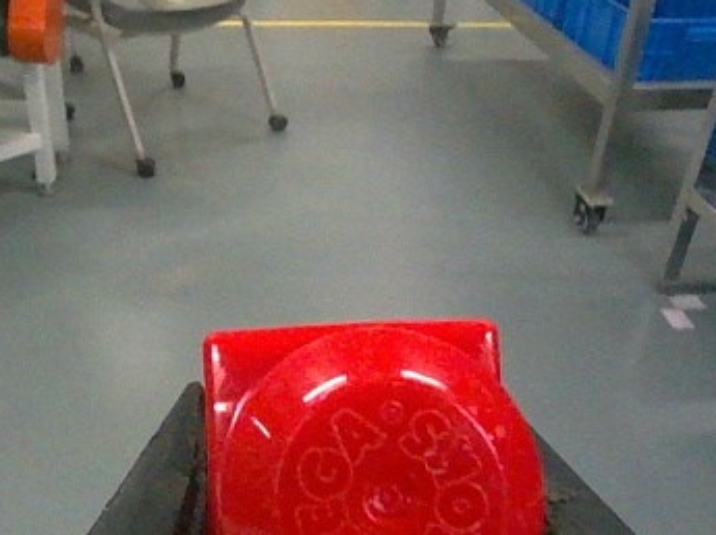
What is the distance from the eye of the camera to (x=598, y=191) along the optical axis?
216.6cm

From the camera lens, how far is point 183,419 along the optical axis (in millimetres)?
86

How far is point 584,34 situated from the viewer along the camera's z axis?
7.433 feet

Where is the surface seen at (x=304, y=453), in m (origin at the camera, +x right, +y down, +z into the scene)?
(-0.005, 0.016, 0.070)

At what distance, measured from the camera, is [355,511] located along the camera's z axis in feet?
0.229

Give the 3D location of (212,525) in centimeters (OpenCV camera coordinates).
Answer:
(-1.4, 2.4, 7.7)

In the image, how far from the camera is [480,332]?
9.4 centimetres

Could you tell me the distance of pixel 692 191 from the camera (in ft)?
6.180

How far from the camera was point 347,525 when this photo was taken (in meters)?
0.069

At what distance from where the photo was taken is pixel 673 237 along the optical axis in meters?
1.967

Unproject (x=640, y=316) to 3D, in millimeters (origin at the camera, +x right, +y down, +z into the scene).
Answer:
(616, 107, 1933)

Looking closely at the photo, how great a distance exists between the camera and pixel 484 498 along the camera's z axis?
0.071m
